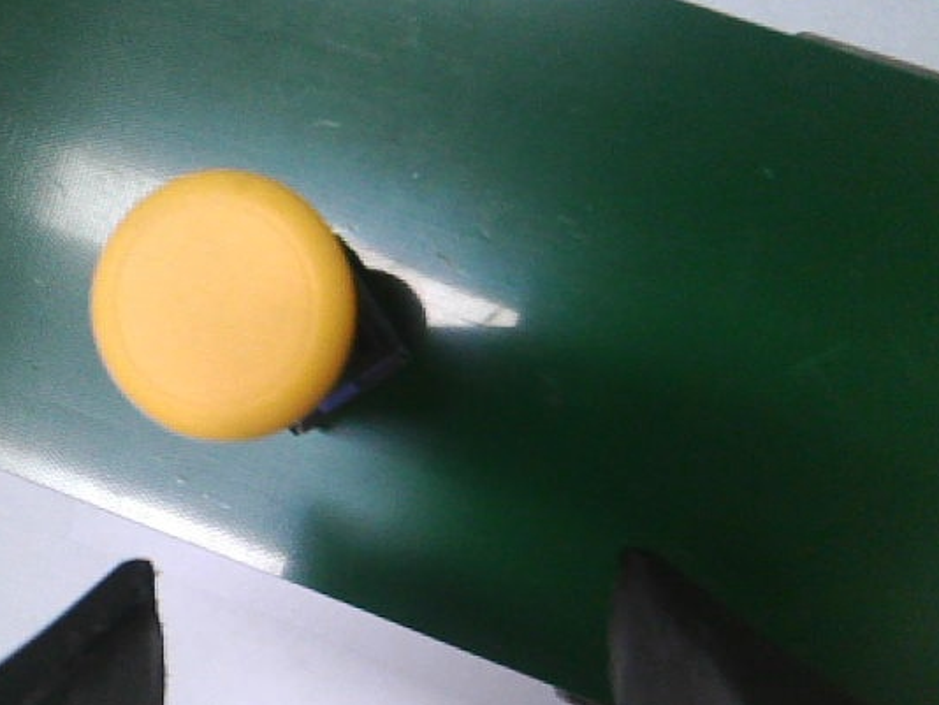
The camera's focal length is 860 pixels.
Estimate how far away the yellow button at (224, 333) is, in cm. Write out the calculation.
Real size ≈ 3.5 cm
Edges: (224, 171), (224, 438)
Size in the image = 438 - 171 = 267 px
Depth = focal length × real size / size in the image = 860 × 3.5 / 267 = 11.3 cm
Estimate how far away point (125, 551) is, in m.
0.27
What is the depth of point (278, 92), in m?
0.19
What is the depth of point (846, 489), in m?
0.18
